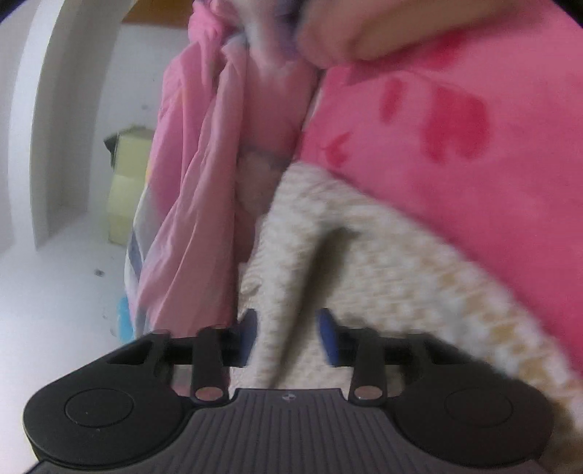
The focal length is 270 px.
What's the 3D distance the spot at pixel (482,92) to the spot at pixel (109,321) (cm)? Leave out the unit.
187.6

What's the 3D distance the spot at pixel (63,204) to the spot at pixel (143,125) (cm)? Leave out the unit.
127.1

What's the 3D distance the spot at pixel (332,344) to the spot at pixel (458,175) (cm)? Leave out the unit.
9.7

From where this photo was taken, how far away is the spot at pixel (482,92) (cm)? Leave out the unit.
9.4

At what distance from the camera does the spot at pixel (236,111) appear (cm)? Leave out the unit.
40.9

